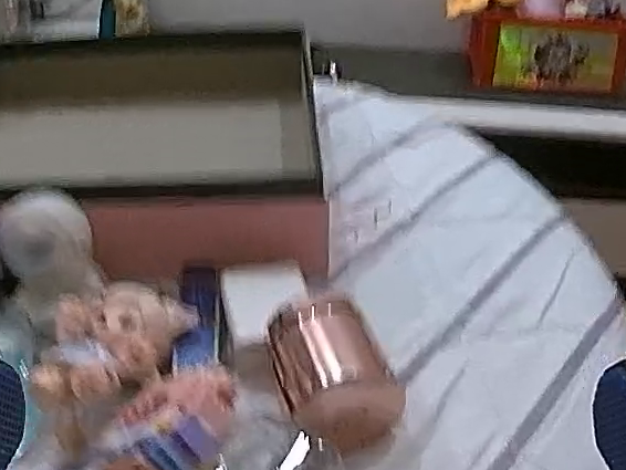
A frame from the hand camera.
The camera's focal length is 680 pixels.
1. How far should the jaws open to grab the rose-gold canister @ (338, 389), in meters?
0.040 m
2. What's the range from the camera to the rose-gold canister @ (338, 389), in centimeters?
23.6 cm
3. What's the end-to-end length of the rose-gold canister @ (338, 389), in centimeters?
6.3 cm
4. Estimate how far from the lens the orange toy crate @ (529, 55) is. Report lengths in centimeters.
129.3 cm
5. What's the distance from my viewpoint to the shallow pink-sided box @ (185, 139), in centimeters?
47.3 cm
